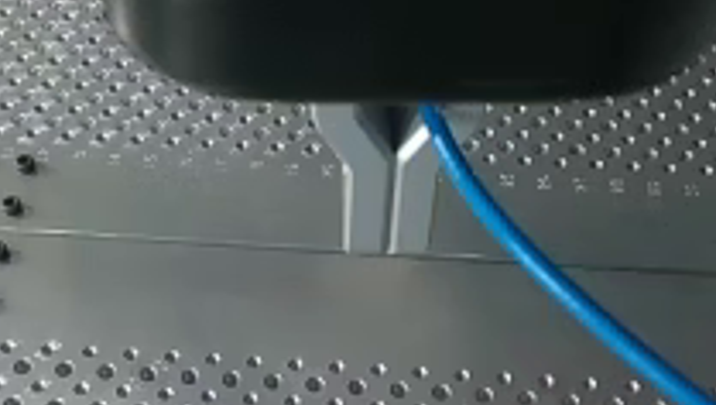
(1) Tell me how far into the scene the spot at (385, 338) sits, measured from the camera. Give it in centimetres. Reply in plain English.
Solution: That's 51.2 centimeters.
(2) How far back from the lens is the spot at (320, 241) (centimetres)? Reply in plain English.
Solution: It's about 54.6 centimeters away.
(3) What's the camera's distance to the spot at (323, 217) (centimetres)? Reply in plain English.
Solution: The spot at (323, 217) sits about 55.6 centimeters away.
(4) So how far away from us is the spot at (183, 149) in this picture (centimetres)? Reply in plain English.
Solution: Its depth is about 58.2 centimeters.
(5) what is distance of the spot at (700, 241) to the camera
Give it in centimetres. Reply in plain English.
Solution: 56.0 centimeters or so.
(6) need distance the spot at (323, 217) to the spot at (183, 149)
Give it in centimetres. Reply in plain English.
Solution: ~9.2 centimeters
